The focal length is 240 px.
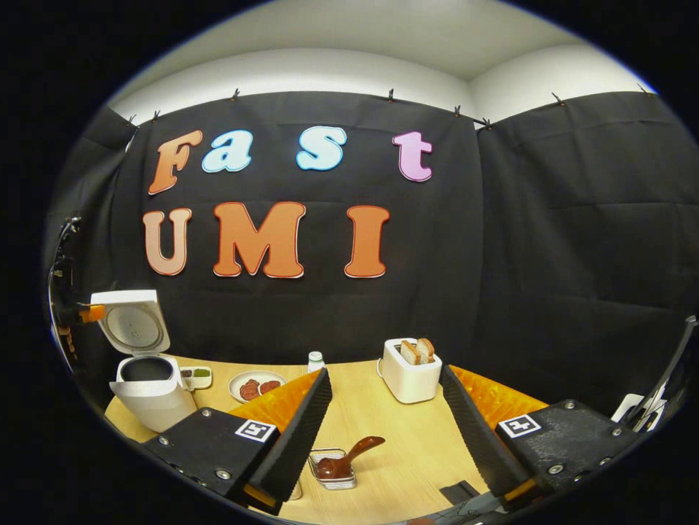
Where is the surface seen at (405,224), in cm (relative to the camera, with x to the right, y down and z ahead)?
(21.4, -17.0, 87.7)

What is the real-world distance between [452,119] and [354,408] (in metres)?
1.462

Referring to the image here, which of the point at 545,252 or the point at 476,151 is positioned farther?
the point at 476,151

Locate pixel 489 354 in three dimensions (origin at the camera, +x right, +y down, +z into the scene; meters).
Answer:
(0.613, 0.473, 0.828)

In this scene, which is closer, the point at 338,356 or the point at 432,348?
the point at 432,348

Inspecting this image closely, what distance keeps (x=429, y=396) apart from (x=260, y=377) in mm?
531

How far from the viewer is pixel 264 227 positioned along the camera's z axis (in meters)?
0.788

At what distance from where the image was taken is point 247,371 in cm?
65.5

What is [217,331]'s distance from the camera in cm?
79.9

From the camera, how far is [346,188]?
0.830 metres

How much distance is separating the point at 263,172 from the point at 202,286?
546mm

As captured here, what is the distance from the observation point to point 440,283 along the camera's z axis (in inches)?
35.94

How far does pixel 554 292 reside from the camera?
60.6 cm

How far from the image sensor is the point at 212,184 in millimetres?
759

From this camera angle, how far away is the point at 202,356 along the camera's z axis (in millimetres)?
794

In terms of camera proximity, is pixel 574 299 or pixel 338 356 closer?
pixel 574 299

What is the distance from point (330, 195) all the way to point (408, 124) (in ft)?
1.739
